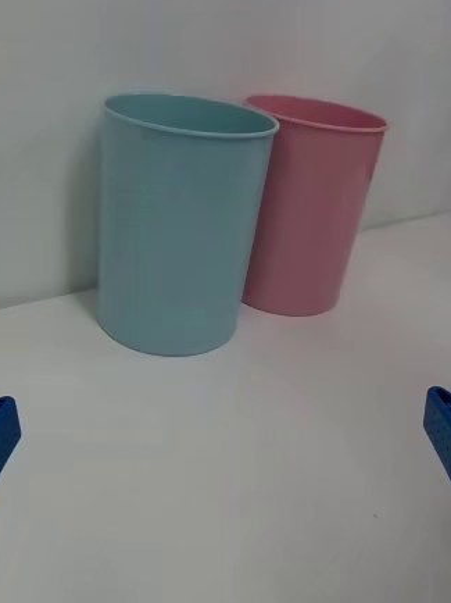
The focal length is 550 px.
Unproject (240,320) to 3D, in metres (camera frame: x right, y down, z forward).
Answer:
(0.017, 0.020, 0.612)

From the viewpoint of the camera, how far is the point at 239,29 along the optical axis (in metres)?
0.578

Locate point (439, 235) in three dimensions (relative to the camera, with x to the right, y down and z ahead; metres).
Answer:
(0.363, -0.113, 0.918)

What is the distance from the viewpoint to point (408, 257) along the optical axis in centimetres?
81.6

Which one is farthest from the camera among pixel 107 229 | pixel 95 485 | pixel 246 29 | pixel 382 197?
pixel 382 197

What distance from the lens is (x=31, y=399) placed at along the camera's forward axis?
452 millimetres

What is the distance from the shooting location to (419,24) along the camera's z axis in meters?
0.745

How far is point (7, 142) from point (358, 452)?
0.412m

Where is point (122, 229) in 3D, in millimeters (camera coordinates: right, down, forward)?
(-91, -64, 479)

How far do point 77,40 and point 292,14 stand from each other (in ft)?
0.874

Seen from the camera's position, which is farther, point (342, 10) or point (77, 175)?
point (342, 10)

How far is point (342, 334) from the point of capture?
60.5 centimetres

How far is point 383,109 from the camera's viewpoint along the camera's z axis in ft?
2.553

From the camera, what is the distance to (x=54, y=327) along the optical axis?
54.6 cm

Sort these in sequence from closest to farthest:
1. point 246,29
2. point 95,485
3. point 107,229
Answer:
point 95,485 < point 107,229 < point 246,29

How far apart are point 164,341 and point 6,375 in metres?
0.141

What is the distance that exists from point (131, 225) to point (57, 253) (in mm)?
147

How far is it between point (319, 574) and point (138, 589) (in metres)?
0.111

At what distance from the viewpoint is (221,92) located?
0.604m

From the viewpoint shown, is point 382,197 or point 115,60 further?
point 382,197

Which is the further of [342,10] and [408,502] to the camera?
[342,10]

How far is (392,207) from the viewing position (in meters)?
0.915

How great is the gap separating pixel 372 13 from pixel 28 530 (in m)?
0.692
